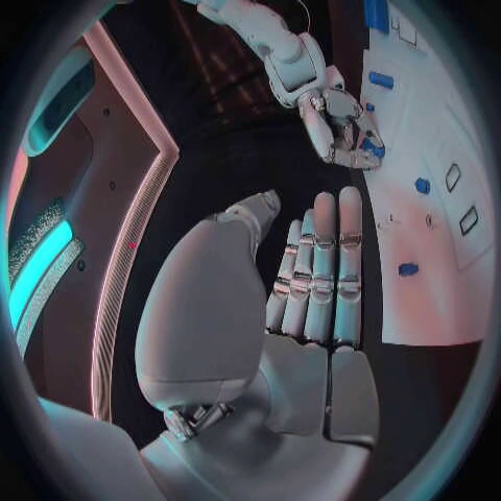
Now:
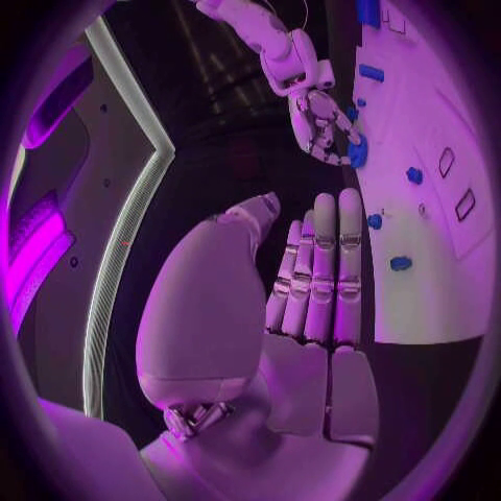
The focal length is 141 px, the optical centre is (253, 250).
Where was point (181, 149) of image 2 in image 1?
[185, 150]
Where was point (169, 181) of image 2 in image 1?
[174, 182]
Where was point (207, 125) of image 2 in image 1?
[210, 125]
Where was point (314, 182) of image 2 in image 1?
[319, 182]
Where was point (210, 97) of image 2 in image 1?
[212, 97]
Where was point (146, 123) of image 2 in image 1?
[149, 125]
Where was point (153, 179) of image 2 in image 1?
[158, 180]
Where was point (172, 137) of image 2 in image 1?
[176, 138]
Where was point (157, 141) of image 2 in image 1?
[161, 142]
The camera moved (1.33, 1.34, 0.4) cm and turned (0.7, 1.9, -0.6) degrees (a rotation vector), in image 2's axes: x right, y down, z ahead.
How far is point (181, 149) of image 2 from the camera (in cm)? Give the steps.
Match in image 1: (185, 150)
Lens distortion: too large to triangulate
Depth by eye ≈ 153.2 cm
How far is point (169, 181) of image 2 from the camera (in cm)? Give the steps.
Match in image 1: (174, 182)
Lens distortion: too large to triangulate
Depth by eye ≈ 132.3 cm
